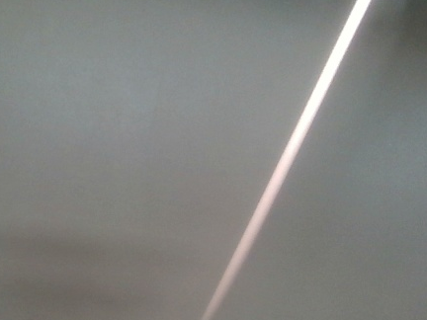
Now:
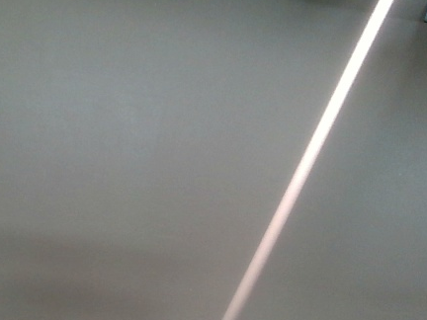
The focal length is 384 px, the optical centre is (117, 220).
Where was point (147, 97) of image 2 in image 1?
[144, 70]
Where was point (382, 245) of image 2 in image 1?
[372, 213]
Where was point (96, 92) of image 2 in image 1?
[95, 66]
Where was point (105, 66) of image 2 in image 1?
[103, 41]
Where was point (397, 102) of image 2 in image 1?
[388, 73]
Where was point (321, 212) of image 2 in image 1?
[314, 182]
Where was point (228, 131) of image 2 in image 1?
[223, 103]
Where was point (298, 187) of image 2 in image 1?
[291, 157]
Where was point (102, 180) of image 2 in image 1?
[102, 152]
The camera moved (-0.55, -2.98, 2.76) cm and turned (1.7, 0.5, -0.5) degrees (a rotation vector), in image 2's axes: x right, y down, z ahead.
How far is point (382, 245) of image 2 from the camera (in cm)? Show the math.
Same point in image 1: (372, 213)
Lens distortion: small
With the camera's turn undone = (372, 213) rotated by (-1.7, -0.5, 0.5) degrees = (367, 227)
Disparity in y = 227 − 245 = -18 px
Pixels from centre = 227 − 220 = 7 px
Depth = (focal length × move down − pixels from centre × move ahead) ÷ disparity = (384 × (-2.98) − 7 × 2.76) ÷ (-18) = (-1144.32 − 19.32) ÷ (-18) = -1163.64 ÷ (-18) = 64.6 cm
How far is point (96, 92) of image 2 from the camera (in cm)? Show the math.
Same point in image 1: (95, 66)
Lens distortion: small
With the camera's turn undone = (95, 66) rotated by (-1.7, -0.5, 0.5) degrees = (93, 79)
Disparity in y = 79 − 92 = -13 px
Pixels from centre = 79 − 220 = -141 px
Depth = (focal length × move down − pixels from centre × move ahead) ÷ disparity = (384 × (-2.98) − (-141) × 2.76) ÷ (-13) = (-1144.32 − (-389.16)) ÷ (-13) = -755.16 ÷ (-13) = 58.1 cm
